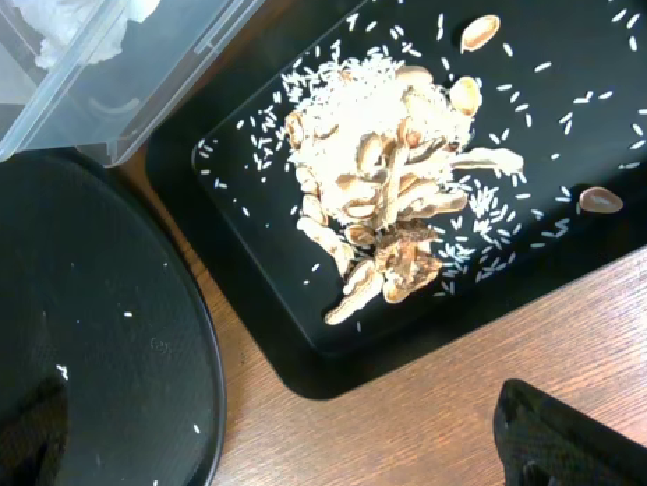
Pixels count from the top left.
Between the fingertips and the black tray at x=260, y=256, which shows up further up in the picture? The black tray at x=260, y=256.
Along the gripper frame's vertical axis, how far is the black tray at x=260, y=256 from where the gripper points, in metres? 0.065 meters down.
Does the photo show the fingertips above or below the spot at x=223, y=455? Above.
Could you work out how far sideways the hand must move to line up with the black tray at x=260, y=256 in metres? 0.014 meters to the left.
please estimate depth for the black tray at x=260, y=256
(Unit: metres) 0.298 meters.
